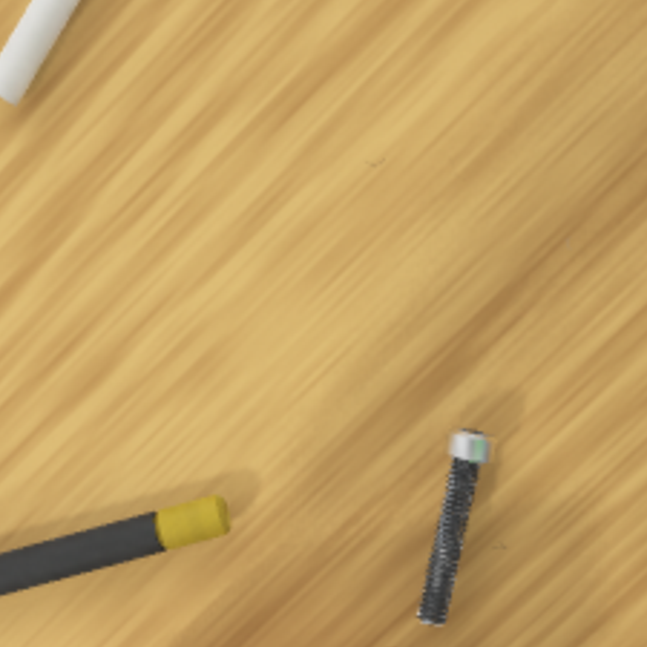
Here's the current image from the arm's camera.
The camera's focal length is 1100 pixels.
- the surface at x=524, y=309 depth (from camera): 20.4 centimetres
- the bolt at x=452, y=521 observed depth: 19.9 centimetres
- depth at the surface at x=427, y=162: 20.3 centimetres
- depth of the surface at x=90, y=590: 20.7 centimetres
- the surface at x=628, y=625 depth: 20.6 centimetres
